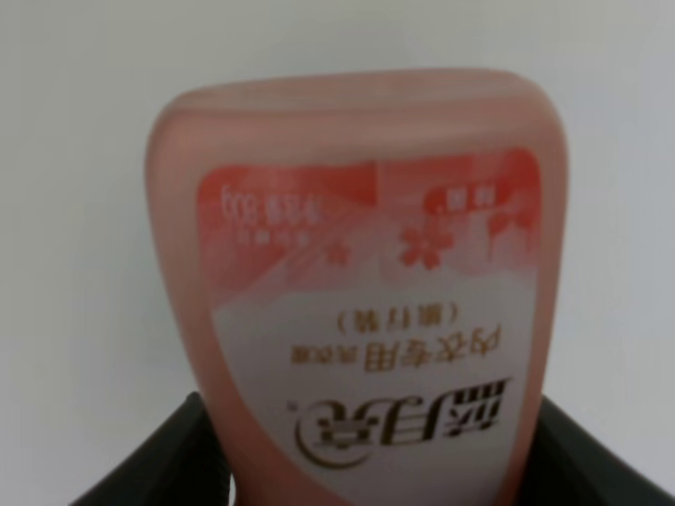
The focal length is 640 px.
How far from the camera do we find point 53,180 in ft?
0.62

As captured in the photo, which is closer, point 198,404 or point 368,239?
point 368,239

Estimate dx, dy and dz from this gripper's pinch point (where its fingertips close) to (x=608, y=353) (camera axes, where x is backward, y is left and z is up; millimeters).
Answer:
(-60, -72, 3)

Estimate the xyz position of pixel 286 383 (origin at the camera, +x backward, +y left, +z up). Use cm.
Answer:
(-8.2, 0.7, -1.6)

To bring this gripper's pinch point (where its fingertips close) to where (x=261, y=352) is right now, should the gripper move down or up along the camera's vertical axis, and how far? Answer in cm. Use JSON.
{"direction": "up", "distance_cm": 1.8}

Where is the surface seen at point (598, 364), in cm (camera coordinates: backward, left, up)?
(-18.4, -7.3, -3.0)

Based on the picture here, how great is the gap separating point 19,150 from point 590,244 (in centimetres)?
16.6

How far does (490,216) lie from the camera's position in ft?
0.24

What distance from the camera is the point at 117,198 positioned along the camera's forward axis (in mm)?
187

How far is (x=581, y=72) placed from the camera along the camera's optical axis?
0.17 metres

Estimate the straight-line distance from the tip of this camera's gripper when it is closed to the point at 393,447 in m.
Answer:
0.04

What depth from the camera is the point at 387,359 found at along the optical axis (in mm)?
80

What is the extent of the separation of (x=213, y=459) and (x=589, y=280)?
0.12 metres

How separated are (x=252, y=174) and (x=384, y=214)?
1.5 cm

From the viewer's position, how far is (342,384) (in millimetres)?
82

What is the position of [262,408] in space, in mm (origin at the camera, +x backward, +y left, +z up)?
(-85, 11, -20)

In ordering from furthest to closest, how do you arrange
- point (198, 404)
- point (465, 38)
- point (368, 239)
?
point (465, 38)
point (198, 404)
point (368, 239)

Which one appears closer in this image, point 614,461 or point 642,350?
point 614,461

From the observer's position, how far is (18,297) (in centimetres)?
19.2

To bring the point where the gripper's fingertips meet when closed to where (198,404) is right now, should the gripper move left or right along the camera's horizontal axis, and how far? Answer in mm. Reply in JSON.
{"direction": "left", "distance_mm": 29}

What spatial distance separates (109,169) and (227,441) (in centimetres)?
11.8

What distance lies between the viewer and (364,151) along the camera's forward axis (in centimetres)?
6.8

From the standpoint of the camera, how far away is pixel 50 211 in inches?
7.44

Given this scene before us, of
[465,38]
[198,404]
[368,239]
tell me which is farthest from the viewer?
[465,38]

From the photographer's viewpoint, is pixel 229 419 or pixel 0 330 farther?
pixel 0 330

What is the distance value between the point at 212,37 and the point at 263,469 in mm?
130

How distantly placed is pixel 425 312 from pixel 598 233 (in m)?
0.12
